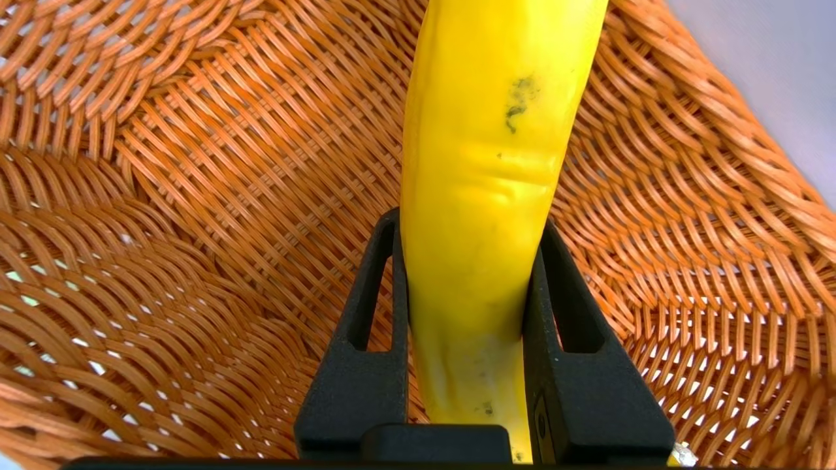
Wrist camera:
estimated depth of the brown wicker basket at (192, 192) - 6.5 in
